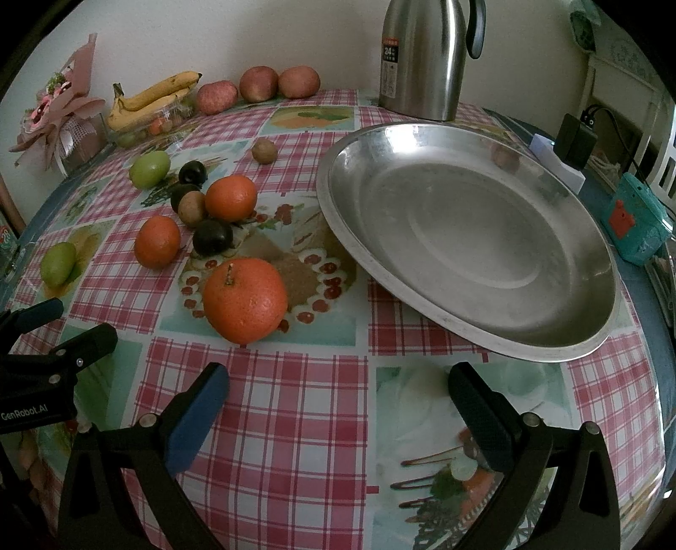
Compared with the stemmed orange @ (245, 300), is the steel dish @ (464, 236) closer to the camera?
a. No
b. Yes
a.
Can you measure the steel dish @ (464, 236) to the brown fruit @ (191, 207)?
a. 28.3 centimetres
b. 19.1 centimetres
b.
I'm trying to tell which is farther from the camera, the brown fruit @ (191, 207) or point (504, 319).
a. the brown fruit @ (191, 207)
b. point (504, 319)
a.
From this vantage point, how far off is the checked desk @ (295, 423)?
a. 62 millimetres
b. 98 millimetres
b.
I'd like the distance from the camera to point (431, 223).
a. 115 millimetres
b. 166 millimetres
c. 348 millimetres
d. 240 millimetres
b.
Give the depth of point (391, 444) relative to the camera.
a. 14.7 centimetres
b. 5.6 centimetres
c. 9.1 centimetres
c.
